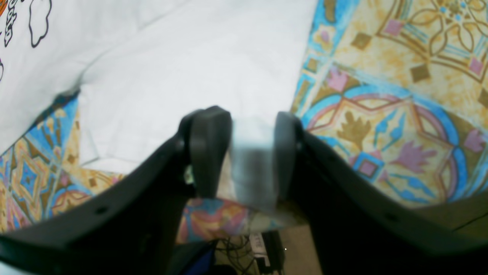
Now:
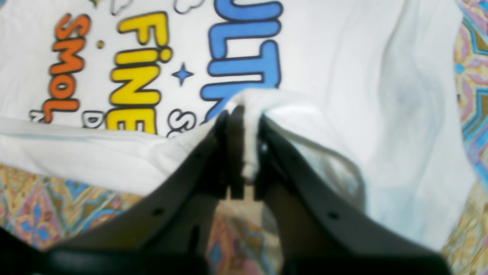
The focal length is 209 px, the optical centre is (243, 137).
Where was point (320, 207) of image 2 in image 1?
on the gripper
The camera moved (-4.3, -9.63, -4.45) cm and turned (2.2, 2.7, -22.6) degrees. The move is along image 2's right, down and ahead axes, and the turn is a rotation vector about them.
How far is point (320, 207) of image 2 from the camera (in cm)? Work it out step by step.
Match in image 1: it moves with the camera, so can't triangulate
Estimated depth ≈ 6.0 cm
